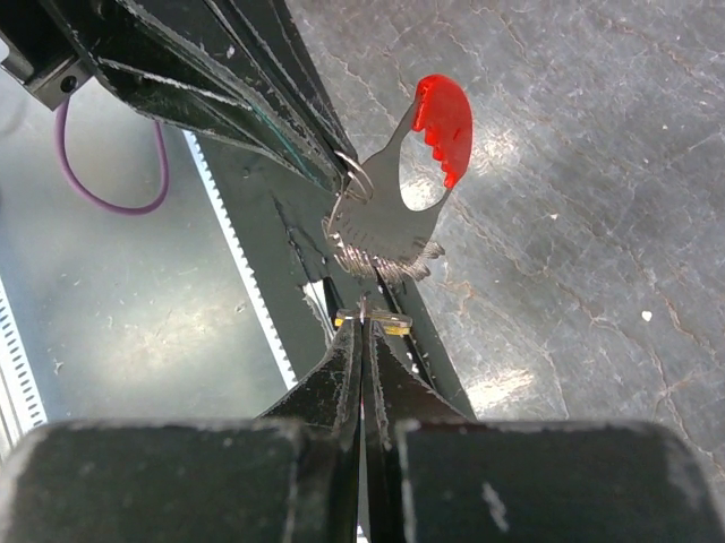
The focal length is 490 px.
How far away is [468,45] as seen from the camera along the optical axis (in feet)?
1.301

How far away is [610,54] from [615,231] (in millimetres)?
131

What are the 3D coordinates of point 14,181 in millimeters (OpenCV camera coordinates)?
(-438, -113, 614)

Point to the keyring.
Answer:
(445, 125)

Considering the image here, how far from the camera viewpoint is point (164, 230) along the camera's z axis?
1.705ft

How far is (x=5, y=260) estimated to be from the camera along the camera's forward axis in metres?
0.623

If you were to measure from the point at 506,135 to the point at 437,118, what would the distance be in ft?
0.707

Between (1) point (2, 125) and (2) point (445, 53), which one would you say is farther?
(1) point (2, 125)

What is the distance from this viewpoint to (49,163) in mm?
588

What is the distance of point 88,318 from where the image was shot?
0.567 metres

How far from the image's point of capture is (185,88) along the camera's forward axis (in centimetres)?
15.5

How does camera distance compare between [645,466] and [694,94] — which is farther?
[694,94]

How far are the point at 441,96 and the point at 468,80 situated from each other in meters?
0.227

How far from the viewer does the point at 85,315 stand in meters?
0.569

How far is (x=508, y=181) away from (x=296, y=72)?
28.4 centimetres

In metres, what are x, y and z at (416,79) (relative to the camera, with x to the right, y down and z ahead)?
(0.046, -0.163, 0.414)

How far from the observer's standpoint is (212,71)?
12.8 cm

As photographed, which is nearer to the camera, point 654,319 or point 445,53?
point 654,319
